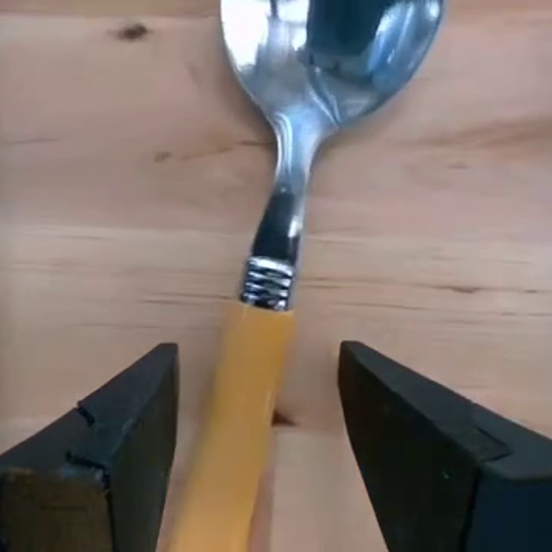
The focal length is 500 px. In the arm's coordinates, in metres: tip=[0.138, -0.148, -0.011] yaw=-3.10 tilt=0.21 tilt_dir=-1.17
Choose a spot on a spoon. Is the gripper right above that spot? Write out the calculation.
Spoon: pixel (293, 200)
Going straight down, the gripper lands at: (266, 361)
Offset right in the picture ~ 0.005 m
Offset up in the picture ~ 0.035 m
Picture right, in the arm's axes = (cos(yaw), sin(yaw)) = (cos(-3.10), sin(-3.10)) = (-0.999, -0.042)
Picture up, in the arm's axes = (-sin(yaw), cos(yaw)) = (0.042, -0.999)
Move = offset right * picture right + offset up * picture up = 0.005 * (-0.999, -0.042) + 0.035 * (0.042, -0.999) = (-0.004, -0.035) m
New position = tip + move = (0.138, -0.148) + (-0.004, -0.035) = (0.134, -0.183) m
Distance to move = sqrt((-0.004)**2 + (-0.035)**2) = 0.035 m
Lined up (within 0.02 m)? 0.035 >= 0.02, so no
